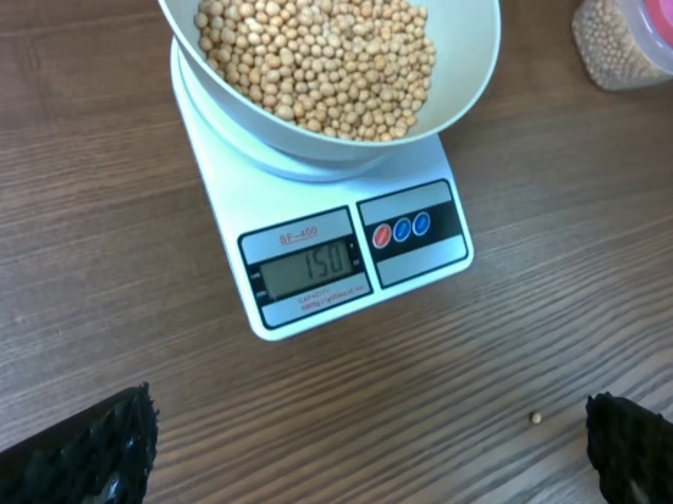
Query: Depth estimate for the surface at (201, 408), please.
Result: Estimated at 261 millimetres.
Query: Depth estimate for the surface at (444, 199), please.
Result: Estimated at 302 millimetres.
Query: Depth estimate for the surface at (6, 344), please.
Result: Estimated at 244 millimetres.
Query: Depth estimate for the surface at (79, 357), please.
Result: Estimated at 251 millimetres.
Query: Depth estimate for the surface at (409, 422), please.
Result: Estimated at 289 millimetres.
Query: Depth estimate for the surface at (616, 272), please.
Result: Estimated at 354 millimetres.
